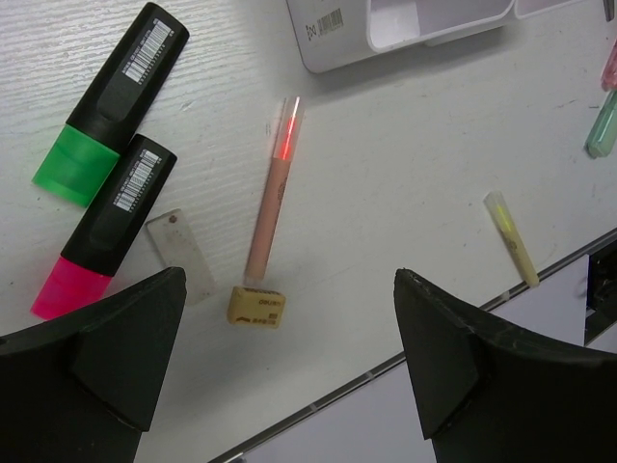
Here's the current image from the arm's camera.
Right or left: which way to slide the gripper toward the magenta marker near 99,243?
Left.
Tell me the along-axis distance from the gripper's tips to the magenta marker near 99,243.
Roughly 0.034 metres.
